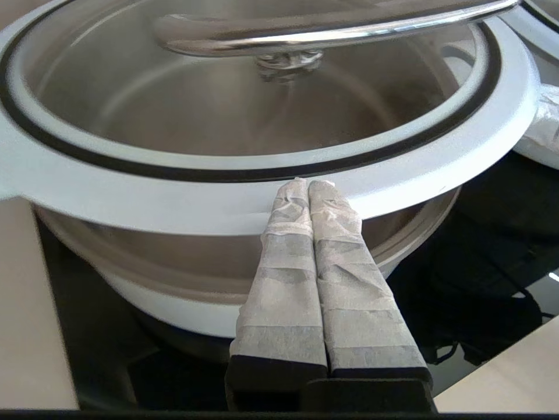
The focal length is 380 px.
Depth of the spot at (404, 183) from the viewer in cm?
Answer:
15.0 cm
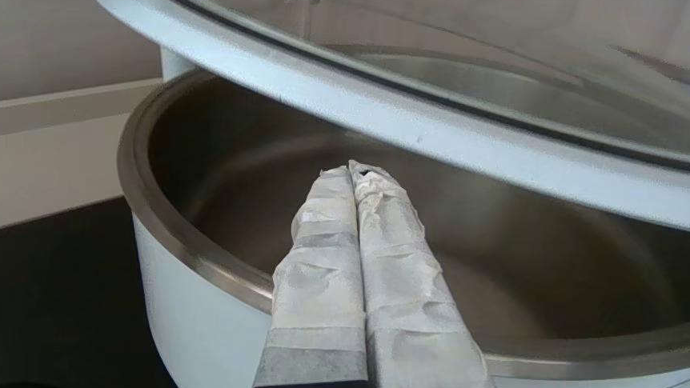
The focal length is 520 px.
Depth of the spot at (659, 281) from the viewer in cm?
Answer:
27.8 cm
